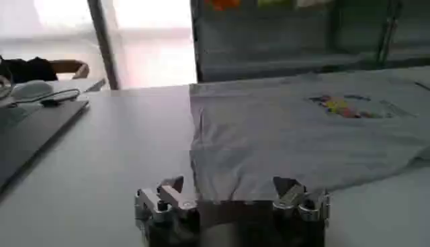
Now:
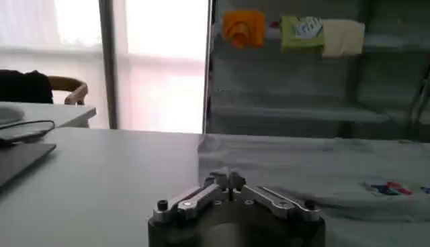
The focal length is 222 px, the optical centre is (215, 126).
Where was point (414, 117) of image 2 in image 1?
[382, 55]
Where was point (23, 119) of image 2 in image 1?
[53, 91]
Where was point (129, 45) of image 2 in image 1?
[119, 24]
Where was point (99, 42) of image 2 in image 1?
[88, 23]
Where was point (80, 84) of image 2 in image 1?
[81, 64]
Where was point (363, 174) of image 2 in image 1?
[306, 94]
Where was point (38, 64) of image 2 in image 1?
[34, 50]
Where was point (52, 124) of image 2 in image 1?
[77, 91]
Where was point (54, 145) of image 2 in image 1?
[87, 101]
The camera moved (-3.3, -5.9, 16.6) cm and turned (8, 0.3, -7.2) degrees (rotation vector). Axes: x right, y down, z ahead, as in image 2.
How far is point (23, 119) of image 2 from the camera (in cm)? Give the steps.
Match in image 1: (53, 91)
Lens distortion: small
Without the rotation = (53, 91) rotated by (-8, -0.3, 7.2) degrees = (58, 102)
Disparity in x = 58 − 23 = 35 px
Pixels from centre = 58 − 215 = -157 px
Depth = (focal length × move right − pixels from centre × move ahead) / disparity = (222 × (-3.3) − (-157) × 16.6) / 35 = (-732.6 − (-2606.2)) / 35 = 1873.6 / 35 = 53.5 cm
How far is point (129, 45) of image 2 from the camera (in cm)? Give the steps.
Match in image 1: (119, 24)
Lens distortion: small
Without the rotation = (119, 24) rotated by (-8, -0.3, 7.2) degrees = (134, 49)
Disparity in x = 134 − 129 = 5 px, too small to triangulate
Estimated depth ≈ 154.2 cm
